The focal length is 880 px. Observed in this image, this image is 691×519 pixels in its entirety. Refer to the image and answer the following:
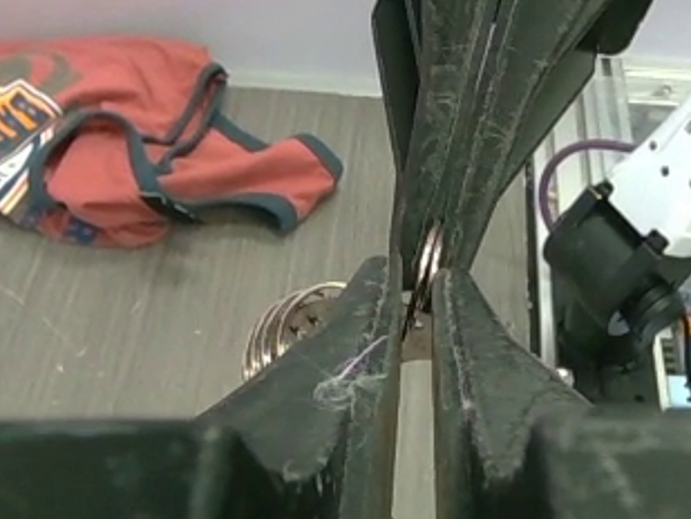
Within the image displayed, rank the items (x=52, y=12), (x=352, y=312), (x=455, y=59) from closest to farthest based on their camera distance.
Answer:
1. (x=352, y=312)
2. (x=455, y=59)
3. (x=52, y=12)

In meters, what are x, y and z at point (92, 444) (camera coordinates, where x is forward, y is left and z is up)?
(0.037, 0.010, -0.007)

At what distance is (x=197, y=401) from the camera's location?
24.41 inches

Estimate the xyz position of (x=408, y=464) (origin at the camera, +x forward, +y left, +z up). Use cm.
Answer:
(58.8, -4.2, -13.3)

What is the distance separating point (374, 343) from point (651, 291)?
0.44 meters

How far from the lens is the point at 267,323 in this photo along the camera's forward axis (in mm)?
636

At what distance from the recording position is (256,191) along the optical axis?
2.274 ft

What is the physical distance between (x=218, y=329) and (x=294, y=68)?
305 mm

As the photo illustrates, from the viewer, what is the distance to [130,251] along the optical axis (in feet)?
2.28

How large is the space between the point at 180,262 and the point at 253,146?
0.410 ft

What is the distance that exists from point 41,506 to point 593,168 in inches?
28.77

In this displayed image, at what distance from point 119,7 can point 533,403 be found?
80.3 cm

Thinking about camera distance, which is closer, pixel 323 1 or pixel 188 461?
pixel 188 461

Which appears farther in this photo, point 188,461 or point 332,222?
point 332,222

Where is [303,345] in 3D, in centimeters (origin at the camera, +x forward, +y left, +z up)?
(10.5, 0.5, -1.0)

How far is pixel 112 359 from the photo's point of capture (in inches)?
25.23

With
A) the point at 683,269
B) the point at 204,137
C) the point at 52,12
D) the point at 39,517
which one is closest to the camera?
the point at 39,517

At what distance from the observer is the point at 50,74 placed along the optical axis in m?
0.76

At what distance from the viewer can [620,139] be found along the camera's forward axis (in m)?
0.74

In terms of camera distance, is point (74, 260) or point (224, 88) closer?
point (74, 260)

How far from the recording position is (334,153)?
713mm

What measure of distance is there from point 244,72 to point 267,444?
2.565 feet

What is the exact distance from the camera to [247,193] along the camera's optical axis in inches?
27.09
